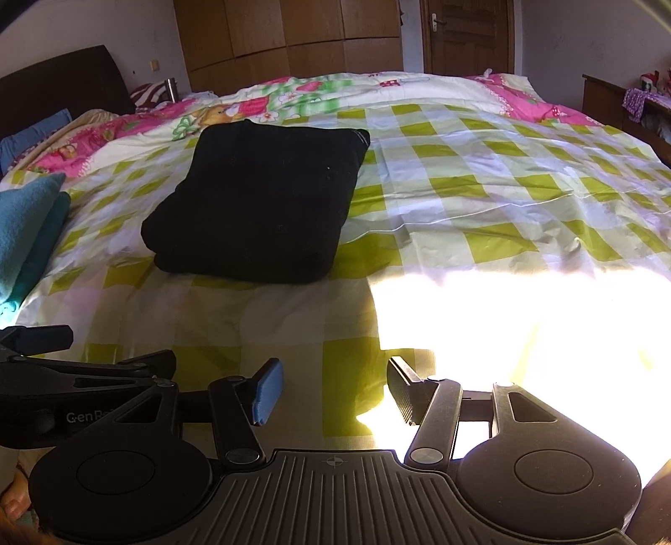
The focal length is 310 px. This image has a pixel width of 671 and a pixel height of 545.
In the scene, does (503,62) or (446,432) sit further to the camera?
(503,62)

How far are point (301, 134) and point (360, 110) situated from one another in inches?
12.08

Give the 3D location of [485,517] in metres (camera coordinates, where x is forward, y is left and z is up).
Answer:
(0.039, -0.026, -0.039)

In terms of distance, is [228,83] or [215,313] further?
[228,83]

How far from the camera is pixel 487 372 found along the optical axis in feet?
0.529

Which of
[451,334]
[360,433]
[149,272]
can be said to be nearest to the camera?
[360,433]

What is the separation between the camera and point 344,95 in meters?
0.643

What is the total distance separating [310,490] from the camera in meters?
0.049

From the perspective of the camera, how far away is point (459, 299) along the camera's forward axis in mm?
193

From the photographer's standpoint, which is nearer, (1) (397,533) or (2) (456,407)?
(1) (397,533)

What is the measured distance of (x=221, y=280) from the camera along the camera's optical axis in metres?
0.237

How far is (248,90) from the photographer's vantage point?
91.7cm

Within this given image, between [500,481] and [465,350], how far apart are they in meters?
0.132

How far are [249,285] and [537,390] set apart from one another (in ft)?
0.685

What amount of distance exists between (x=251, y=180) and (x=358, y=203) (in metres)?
0.115

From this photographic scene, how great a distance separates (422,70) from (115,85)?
7.951 feet

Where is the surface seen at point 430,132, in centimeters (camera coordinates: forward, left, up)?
(45.5, -15.5, 25.9)

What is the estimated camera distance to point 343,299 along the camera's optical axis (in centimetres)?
20.8

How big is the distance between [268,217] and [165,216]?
8.8 cm

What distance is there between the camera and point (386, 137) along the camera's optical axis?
1.503ft

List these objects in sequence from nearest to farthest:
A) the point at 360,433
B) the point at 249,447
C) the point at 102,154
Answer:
1. the point at 249,447
2. the point at 360,433
3. the point at 102,154

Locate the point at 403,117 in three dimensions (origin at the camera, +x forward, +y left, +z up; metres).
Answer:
(0.512, -0.125, 0.320)

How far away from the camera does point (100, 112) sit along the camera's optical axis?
0.857 m
